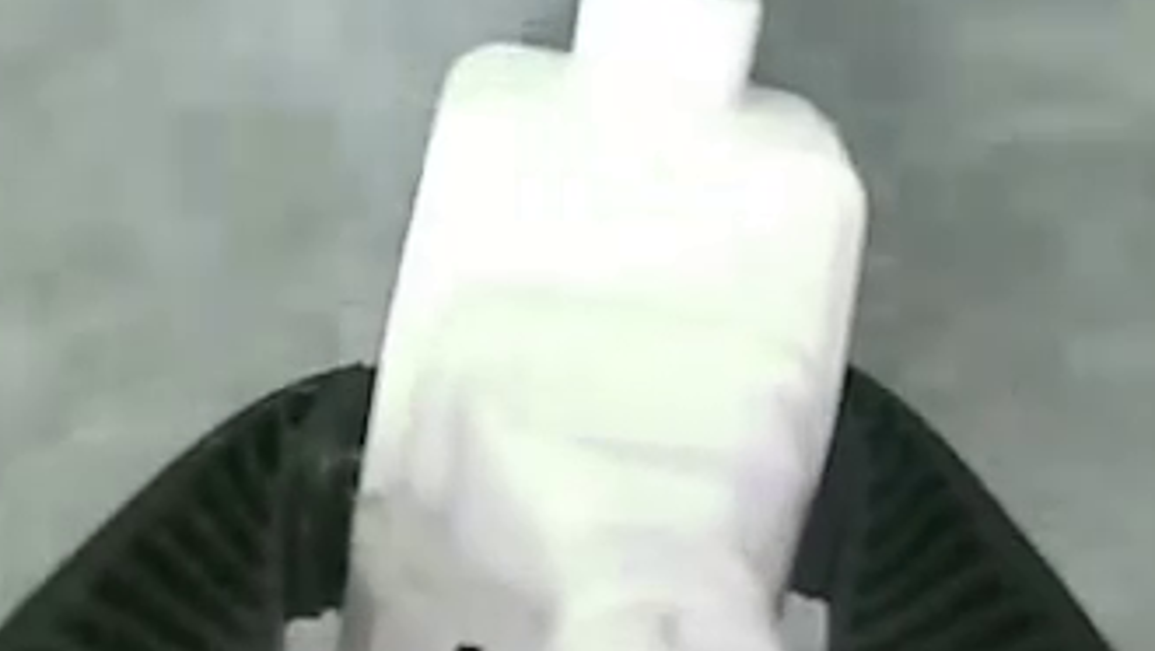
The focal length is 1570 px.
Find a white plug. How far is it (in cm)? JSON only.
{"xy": [631, 253], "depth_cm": 10.5}
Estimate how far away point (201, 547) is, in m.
0.102
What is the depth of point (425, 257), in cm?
10.6
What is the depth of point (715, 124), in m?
0.106
